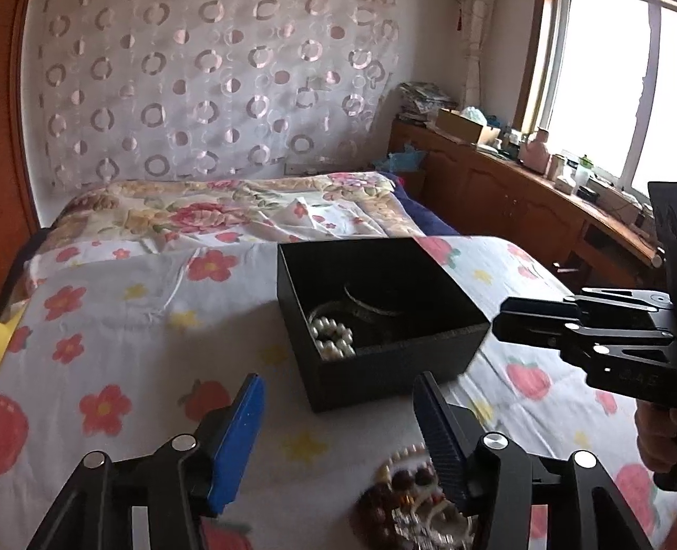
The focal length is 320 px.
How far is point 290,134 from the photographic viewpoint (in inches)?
75.60

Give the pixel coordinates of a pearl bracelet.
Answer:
[333, 335]

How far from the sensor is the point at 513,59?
149.4 centimetres

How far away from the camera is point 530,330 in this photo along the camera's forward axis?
156 mm

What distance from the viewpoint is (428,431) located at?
0.301 ft

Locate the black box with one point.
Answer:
(383, 339)

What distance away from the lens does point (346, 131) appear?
6.609 ft

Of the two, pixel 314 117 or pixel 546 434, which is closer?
pixel 546 434

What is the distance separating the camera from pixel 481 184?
1.541 m

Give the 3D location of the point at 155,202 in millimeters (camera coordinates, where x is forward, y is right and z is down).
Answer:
(1023, -661, -275)

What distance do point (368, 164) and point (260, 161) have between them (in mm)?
753

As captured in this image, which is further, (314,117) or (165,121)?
(314,117)

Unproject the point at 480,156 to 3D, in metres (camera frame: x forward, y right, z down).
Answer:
(1.509, 0.739, -0.631)

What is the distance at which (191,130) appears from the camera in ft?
5.407

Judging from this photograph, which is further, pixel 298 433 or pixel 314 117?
pixel 314 117

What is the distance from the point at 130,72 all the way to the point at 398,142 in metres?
1.789

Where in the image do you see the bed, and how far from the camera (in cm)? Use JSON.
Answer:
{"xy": [130, 319], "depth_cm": 23.9}

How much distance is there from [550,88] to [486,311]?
6.621ft

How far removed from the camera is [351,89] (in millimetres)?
1854

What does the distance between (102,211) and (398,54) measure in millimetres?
1991
